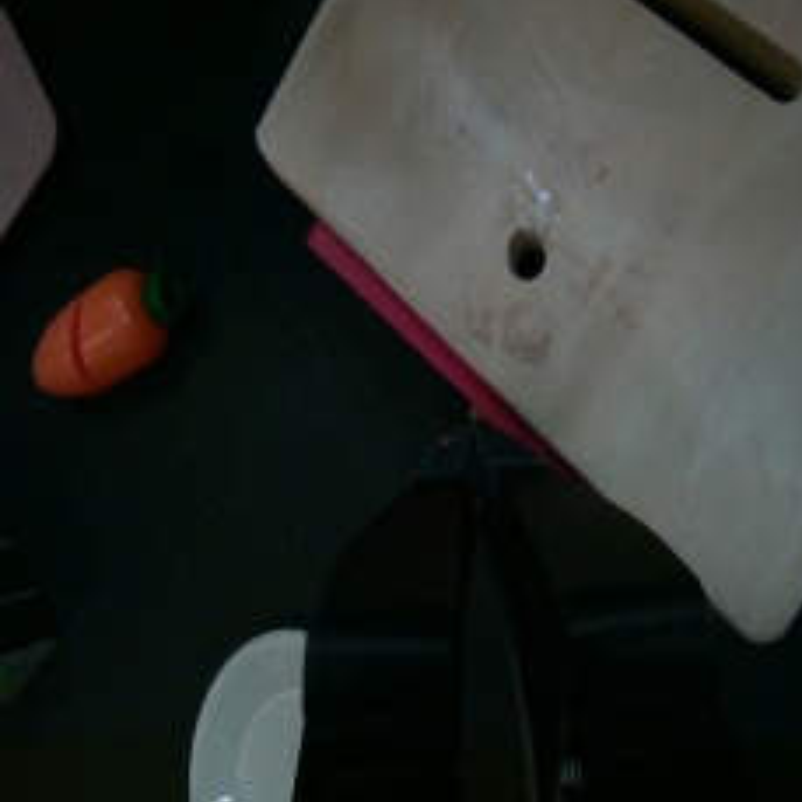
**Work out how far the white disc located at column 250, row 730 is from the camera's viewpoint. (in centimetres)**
It's roughly 24 centimetres from the lens.

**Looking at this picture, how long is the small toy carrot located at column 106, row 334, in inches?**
around 3 inches

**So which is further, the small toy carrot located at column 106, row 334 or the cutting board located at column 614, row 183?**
The small toy carrot is further.

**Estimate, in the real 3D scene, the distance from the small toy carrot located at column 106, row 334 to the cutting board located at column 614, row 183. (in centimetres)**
I get 23 centimetres.

